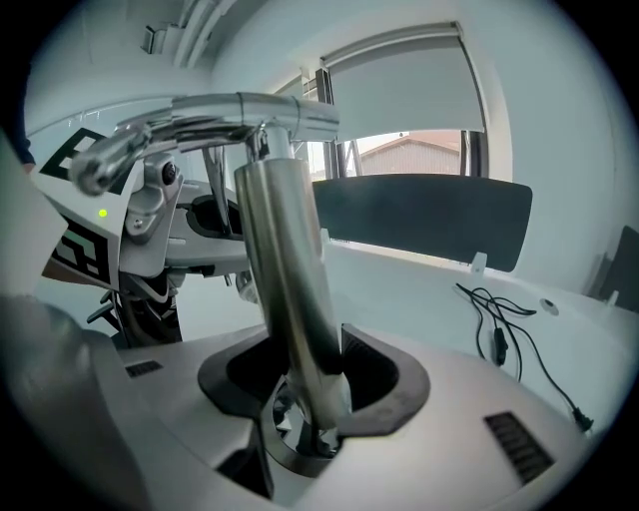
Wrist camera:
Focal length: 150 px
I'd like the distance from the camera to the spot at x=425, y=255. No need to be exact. 42cm.
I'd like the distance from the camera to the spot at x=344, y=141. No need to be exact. 70cm.
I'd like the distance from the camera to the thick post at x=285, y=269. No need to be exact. 6cm.
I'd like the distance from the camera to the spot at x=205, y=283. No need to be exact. 44cm.
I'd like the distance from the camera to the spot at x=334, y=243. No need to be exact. 64cm.
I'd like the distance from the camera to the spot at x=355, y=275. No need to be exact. 41cm.
